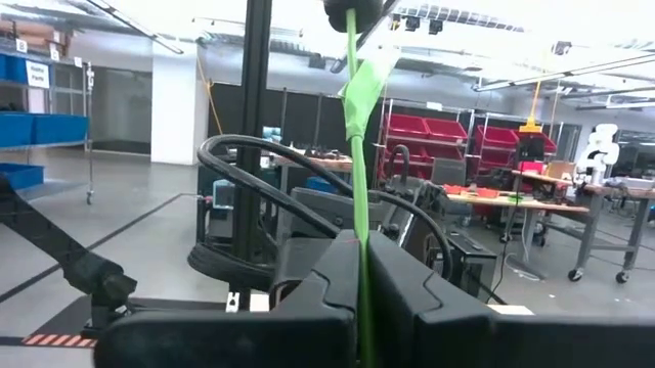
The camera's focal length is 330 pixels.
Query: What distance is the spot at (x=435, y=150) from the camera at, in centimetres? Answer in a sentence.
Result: Looking through the camera, the spot at (x=435, y=150) is about 458.3 centimetres away.
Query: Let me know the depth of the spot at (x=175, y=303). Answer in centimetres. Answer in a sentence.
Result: Relative to the camera, the spot at (x=175, y=303) sits at a depth of 217.4 centimetres.
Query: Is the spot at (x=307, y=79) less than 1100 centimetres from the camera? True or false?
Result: true
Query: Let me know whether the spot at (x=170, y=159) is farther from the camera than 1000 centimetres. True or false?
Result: false
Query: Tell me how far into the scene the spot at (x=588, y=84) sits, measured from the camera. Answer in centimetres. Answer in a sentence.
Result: Along the camera's viewing axis, the spot at (x=588, y=84) is 506.8 centimetres out.
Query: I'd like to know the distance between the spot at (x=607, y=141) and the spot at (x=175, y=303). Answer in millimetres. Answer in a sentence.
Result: The 3D distance between the spot at (x=607, y=141) and the spot at (x=175, y=303) comes to 3913 millimetres.
